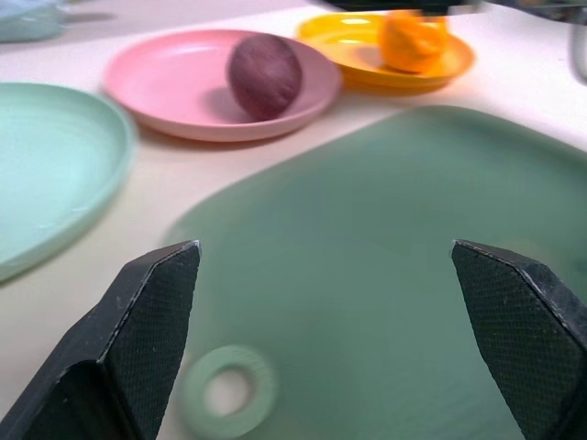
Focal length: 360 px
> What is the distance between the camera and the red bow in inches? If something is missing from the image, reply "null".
null
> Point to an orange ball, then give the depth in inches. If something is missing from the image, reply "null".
<411, 41>, 14.0 in
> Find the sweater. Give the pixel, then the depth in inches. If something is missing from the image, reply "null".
null
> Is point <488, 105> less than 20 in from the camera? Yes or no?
yes
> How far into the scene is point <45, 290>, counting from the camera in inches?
I'd estimate 6.7 in.
